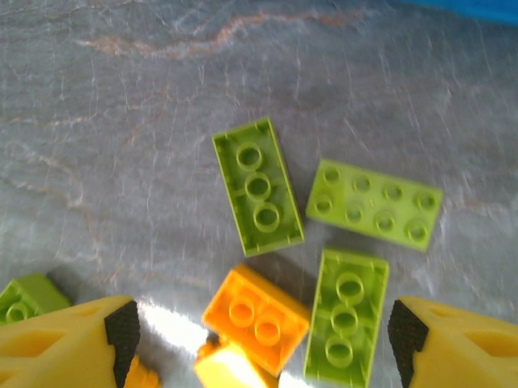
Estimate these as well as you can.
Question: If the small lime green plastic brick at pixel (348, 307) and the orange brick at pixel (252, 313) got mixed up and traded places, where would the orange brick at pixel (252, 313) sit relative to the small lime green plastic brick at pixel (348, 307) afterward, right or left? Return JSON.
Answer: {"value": "right"}

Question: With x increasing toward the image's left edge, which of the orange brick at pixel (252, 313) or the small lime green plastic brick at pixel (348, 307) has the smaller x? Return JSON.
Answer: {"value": "the small lime green plastic brick"}

